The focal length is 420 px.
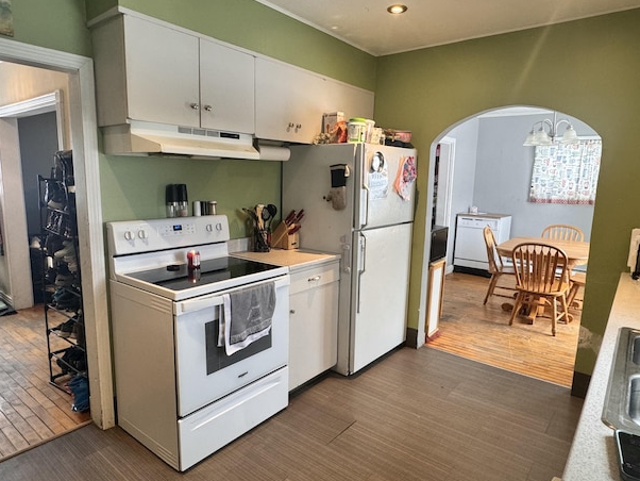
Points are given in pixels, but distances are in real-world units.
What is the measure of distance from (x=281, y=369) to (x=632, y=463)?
194 cm

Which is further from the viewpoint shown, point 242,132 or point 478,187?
point 478,187

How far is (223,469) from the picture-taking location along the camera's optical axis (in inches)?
82.4

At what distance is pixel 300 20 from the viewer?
9.42 feet

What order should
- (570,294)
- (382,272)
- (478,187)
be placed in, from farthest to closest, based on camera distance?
1. (478,187)
2. (570,294)
3. (382,272)

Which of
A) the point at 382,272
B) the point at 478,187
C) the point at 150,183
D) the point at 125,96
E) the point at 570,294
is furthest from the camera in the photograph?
the point at 478,187

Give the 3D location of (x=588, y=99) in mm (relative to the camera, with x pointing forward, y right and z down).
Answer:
(2655, 1735, -910)

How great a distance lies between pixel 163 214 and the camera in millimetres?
2508

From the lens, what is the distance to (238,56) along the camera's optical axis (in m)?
2.47

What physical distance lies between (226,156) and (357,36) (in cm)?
156

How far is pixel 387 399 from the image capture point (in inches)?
109

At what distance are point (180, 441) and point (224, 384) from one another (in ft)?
1.06

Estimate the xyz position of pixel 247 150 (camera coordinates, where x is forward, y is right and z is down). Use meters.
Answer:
(2.51, -0.44, -0.54)

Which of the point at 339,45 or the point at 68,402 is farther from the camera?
the point at 339,45

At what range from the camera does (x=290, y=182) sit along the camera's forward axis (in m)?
3.14

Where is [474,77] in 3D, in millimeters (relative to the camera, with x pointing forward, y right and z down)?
(3102, 1162, -1225)

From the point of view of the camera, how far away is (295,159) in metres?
3.10

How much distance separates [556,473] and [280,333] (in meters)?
1.62

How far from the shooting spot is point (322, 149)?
2949 mm

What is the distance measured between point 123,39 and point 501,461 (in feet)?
9.30

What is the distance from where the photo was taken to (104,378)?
2.38 meters

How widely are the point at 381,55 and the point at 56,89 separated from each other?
254 cm

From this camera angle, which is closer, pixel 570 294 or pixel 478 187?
pixel 570 294
